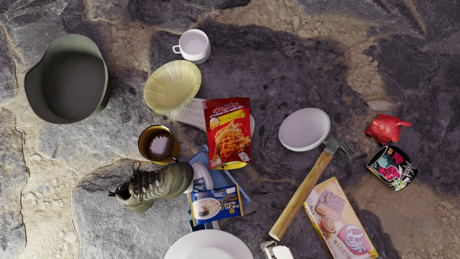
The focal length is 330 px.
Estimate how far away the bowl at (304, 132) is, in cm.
93.8
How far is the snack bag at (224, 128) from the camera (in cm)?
90.9
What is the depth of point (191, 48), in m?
0.984
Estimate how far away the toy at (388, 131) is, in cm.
91.8
